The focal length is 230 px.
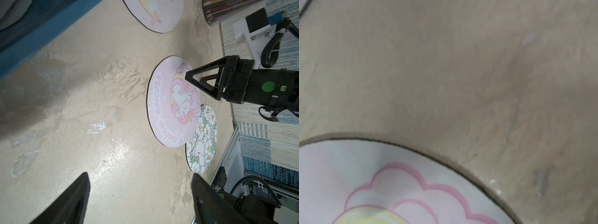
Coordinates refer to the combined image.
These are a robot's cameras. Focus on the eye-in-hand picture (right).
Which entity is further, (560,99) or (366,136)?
(366,136)

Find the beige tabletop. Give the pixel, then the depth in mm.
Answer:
[569,59], 81 mm

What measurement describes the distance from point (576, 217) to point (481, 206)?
0.040 metres

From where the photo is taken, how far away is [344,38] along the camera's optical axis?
0.101 metres

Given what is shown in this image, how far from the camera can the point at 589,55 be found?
0.261ft

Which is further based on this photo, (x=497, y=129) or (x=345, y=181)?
(x=345, y=181)

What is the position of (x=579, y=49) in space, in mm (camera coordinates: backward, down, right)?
(-80, -21, 47)

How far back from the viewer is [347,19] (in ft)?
0.324

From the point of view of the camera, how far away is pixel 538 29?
3.23 inches

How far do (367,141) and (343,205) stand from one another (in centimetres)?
3.6

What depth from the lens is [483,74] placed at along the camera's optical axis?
0.295 feet

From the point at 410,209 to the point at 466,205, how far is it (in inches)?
1.08

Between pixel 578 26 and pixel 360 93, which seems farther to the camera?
pixel 360 93

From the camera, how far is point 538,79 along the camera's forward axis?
3.36 inches

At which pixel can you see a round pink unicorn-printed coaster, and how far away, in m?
(426,201), 0.107 m

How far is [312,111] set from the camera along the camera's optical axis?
0.367 feet

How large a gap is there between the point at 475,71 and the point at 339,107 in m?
0.063

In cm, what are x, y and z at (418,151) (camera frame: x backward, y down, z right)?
(-10.3, 1.6, -1.3)

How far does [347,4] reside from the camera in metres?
0.098
